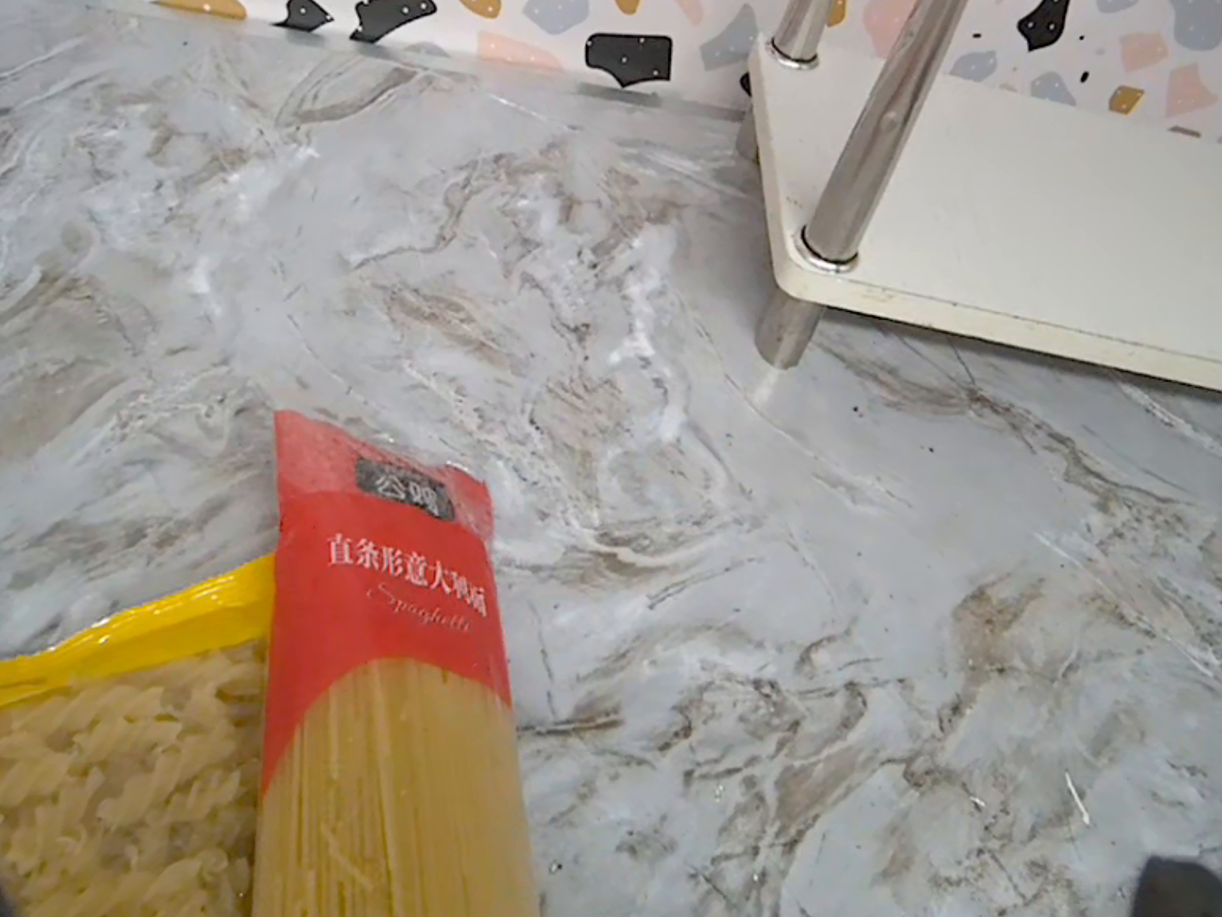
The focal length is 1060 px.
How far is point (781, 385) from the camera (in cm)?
51.7
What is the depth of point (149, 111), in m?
0.536
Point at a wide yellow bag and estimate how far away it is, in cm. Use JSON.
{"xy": [26, 781], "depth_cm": 28.6}
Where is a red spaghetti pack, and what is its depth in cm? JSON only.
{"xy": [390, 818], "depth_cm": 28.7}
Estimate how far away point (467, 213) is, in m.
0.543
